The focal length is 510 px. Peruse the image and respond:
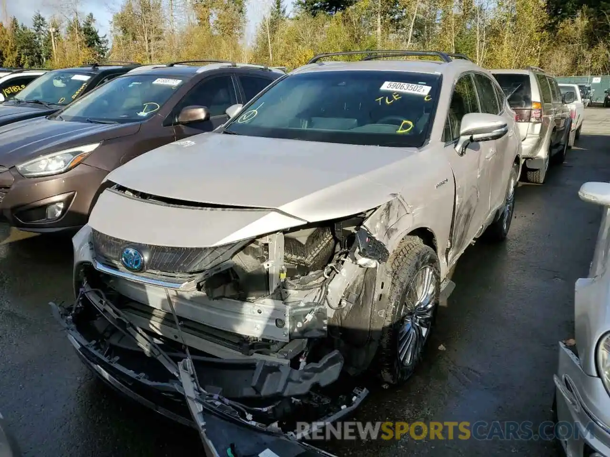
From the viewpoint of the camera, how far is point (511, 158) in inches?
201

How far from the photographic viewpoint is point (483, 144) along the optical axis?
4008mm

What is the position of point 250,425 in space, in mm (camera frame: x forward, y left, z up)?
(1915, 206, -743)

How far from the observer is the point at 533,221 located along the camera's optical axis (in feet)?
21.3

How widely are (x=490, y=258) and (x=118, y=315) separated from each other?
3829 millimetres

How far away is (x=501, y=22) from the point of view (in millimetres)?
23797

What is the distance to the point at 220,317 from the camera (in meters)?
2.38

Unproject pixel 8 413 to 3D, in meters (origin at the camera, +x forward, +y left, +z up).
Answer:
(2.84, 1.66, -1.04)

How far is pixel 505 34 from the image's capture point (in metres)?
23.4

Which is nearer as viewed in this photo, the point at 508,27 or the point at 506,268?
the point at 506,268

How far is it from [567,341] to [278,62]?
2903 cm

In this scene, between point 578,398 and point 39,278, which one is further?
point 39,278

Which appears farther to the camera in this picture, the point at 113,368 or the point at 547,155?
the point at 547,155

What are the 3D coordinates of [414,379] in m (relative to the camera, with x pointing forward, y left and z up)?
(3.12, -0.68, -0.93)

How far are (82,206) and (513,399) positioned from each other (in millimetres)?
3954

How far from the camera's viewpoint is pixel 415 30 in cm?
2856

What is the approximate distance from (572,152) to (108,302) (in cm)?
1275

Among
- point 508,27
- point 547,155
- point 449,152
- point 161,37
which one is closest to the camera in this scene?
point 449,152

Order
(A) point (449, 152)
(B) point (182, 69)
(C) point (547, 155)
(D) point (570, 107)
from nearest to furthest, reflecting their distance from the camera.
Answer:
1. (A) point (449, 152)
2. (B) point (182, 69)
3. (C) point (547, 155)
4. (D) point (570, 107)

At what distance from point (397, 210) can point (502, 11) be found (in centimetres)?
2478

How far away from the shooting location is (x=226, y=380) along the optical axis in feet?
7.34

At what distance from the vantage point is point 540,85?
8.48 m

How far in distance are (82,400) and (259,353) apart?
134 cm
